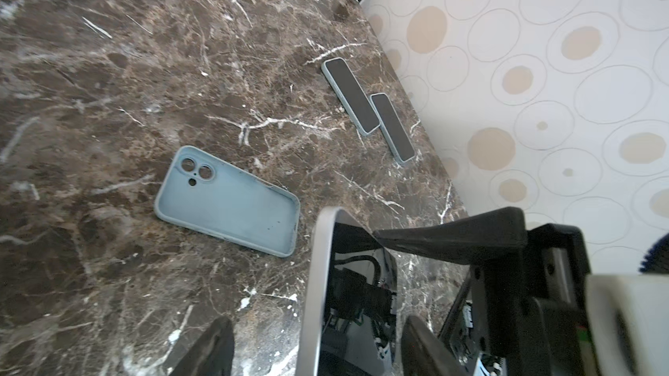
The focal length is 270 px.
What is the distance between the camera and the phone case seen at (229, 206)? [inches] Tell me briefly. Looking through the camera, the phone case seen at (229, 206) is about 11.2 in away.
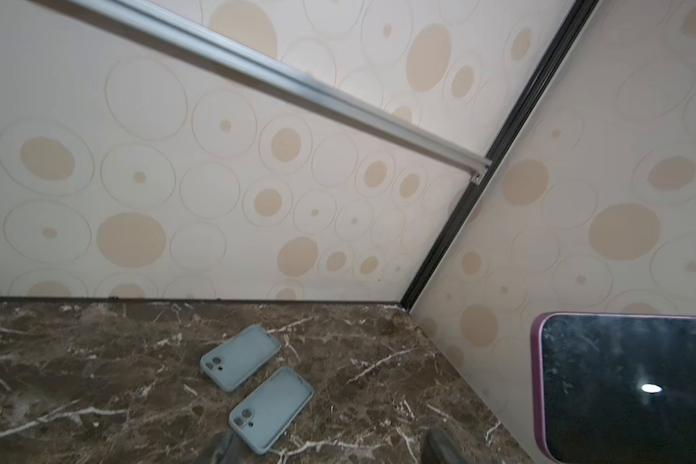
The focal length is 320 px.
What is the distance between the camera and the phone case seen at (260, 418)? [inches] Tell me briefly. Looking through the camera, the phone case seen at (260, 418) is about 19.2 in away.
